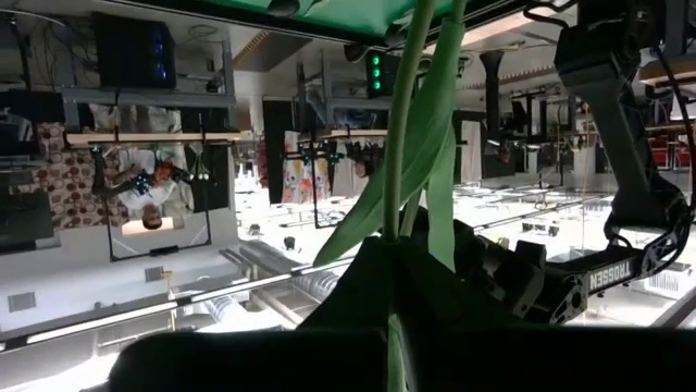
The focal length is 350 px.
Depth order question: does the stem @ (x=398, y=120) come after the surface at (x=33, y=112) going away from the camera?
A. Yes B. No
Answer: B
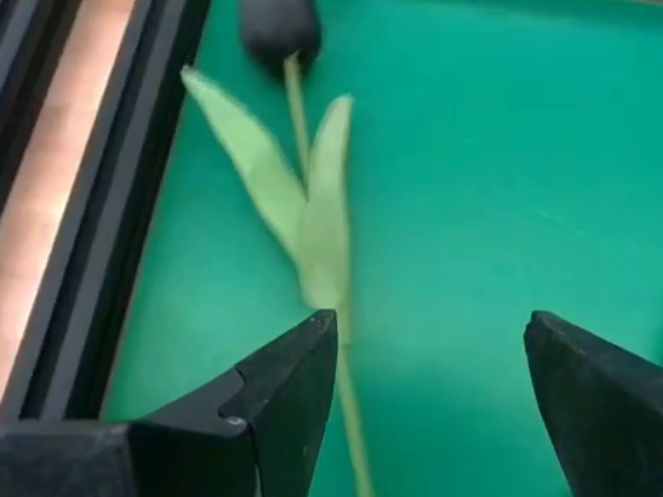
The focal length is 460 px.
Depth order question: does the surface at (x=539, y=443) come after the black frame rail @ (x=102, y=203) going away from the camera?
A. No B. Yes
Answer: A
